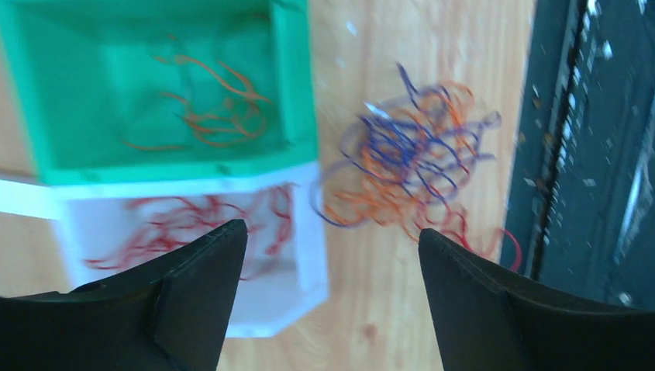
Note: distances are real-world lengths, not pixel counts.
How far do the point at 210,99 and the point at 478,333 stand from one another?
0.258 m

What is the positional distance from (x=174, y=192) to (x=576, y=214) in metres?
0.326

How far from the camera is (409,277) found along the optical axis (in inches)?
12.27

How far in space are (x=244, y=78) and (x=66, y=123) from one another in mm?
126

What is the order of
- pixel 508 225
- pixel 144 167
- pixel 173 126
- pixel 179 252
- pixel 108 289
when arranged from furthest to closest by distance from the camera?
1. pixel 508 225
2. pixel 173 126
3. pixel 144 167
4. pixel 179 252
5. pixel 108 289

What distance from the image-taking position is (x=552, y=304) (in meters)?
0.066

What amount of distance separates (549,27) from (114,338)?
12.82 inches

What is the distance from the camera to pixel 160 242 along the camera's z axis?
0.972ft

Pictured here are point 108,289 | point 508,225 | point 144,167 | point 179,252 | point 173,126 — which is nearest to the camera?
point 108,289

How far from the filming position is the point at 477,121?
10.68 inches

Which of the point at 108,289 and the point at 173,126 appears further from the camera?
the point at 173,126

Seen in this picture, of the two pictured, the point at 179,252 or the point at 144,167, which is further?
the point at 144,167

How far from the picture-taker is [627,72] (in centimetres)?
25.5

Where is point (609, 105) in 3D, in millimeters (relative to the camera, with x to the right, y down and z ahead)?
(227, -64, 263)

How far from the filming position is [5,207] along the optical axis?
11.53 inches

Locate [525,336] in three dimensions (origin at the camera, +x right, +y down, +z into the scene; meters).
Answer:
(0.039, 0.030, 0.064)

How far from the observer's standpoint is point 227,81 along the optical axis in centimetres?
27.2

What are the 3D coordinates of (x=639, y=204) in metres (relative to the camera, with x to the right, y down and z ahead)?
(0.266, 0.016, 0.277)

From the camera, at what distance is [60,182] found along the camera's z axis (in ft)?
0.723

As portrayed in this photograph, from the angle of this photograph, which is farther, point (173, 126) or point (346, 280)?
point (346, 280)

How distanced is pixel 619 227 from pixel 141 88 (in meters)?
0.426

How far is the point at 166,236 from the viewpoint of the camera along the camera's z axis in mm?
302

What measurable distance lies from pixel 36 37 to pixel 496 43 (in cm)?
31.7
